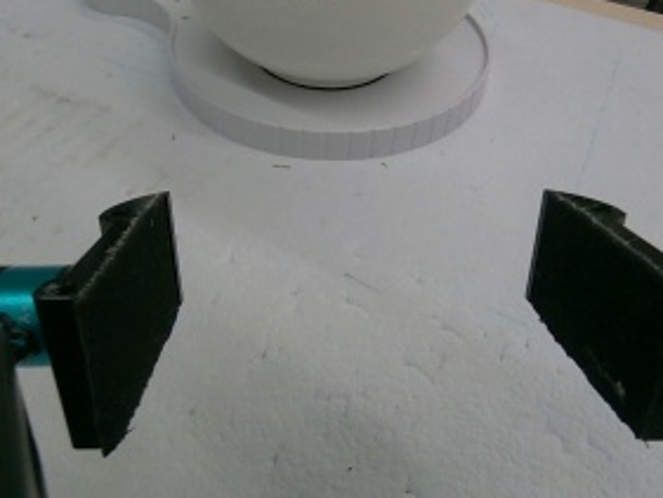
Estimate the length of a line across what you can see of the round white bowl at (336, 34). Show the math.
Physical size ≈ 10.2 cm
Edges: (208, 28), (454, 28)
Size in the image = 454 − 208 = 246 px
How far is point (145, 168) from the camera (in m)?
0.22
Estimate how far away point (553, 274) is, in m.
0.10
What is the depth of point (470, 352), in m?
0.17
